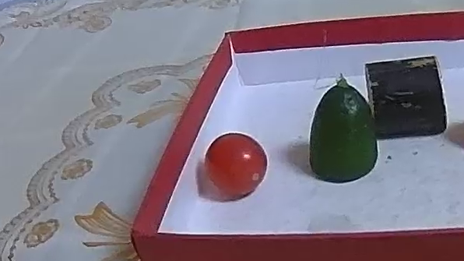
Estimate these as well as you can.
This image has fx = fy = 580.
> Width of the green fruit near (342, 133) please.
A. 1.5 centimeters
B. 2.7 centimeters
B
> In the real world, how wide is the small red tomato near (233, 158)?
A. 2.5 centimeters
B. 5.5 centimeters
A
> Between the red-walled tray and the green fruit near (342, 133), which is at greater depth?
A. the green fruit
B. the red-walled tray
A
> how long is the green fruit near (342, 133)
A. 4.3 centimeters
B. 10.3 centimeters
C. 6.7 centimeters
A
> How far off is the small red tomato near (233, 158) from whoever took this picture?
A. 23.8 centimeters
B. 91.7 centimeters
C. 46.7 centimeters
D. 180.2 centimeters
A
